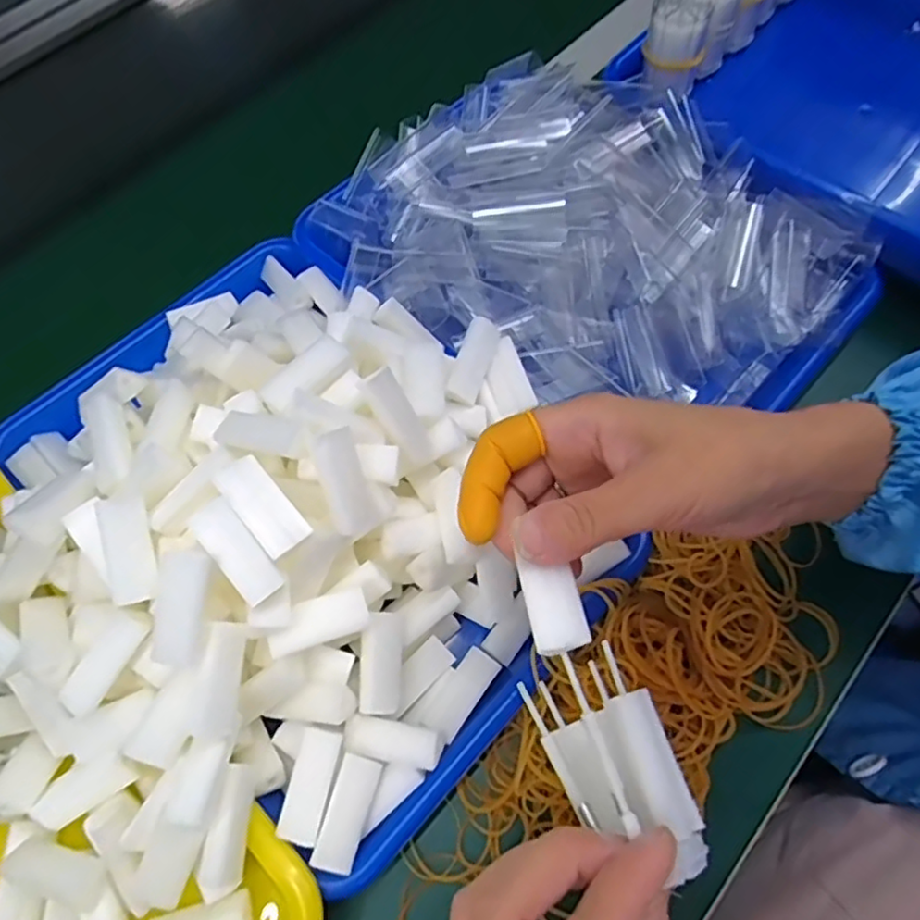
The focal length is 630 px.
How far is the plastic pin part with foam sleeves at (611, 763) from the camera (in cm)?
21.4
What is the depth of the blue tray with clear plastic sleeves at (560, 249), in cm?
40.7
